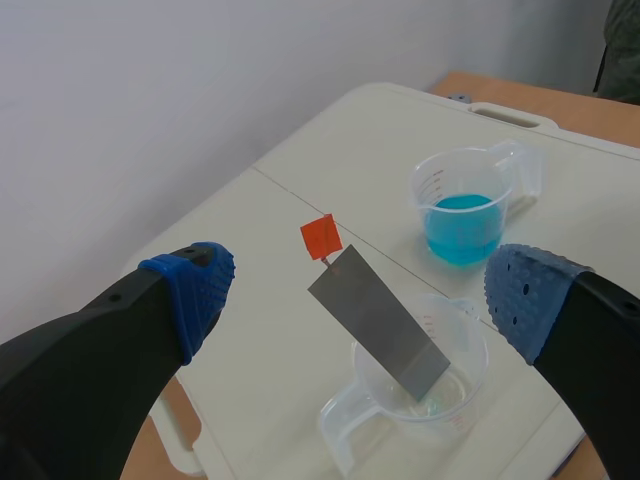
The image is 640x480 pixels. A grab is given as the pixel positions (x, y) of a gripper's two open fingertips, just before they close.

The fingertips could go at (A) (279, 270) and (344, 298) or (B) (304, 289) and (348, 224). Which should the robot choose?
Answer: B

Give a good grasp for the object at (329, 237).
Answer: [[298, 246], [364, 267]]

